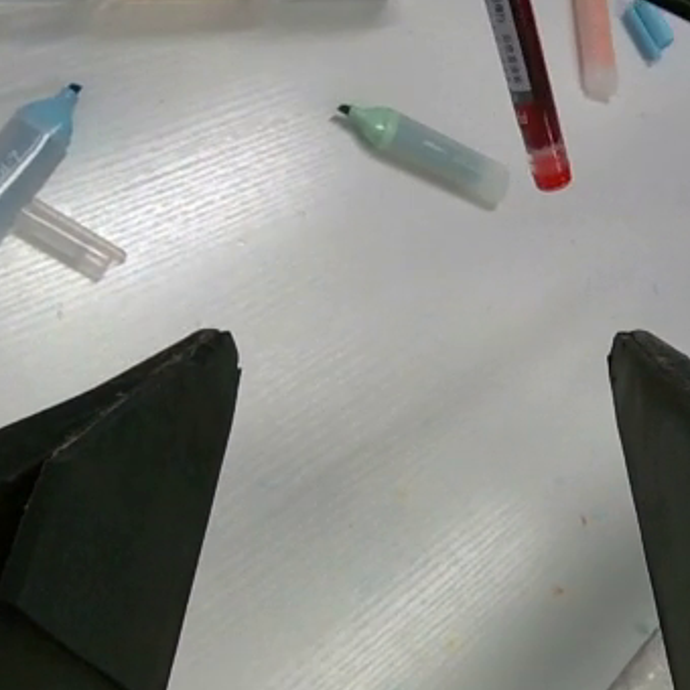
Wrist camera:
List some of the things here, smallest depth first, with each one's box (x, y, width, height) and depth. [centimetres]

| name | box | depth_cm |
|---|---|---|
| clear plastic cap | [14, 199, 114, 83] | 32.7 |
| green marker | [339, 106, 170, 103] | 42.0 |

